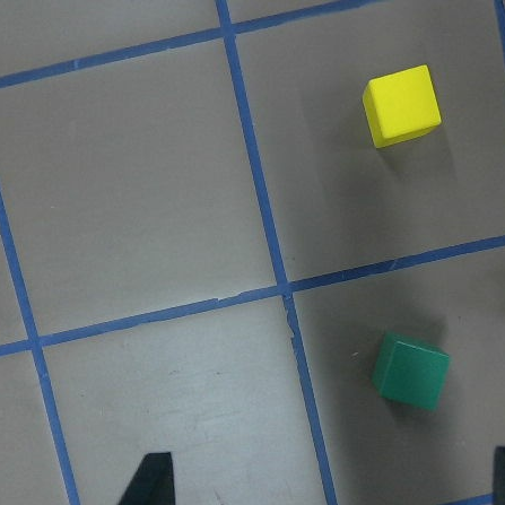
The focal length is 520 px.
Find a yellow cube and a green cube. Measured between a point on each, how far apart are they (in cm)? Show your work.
Yellow cube: at (400, 101), depth ≈ 42.8 cm
Green cube: at (410, 373), depth ≈ 44.1 cm
Gap in the image plane ≈ 22.6 cm
Depth gap = 44.1 - 42.8 = 1.3 cm
Distance = √(gap in the image plane² + depth gap²) = √(22.6² + 1.3²) = 22.6 cm
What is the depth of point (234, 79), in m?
0.473
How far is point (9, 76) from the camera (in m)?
0.472
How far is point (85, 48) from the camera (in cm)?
47.1
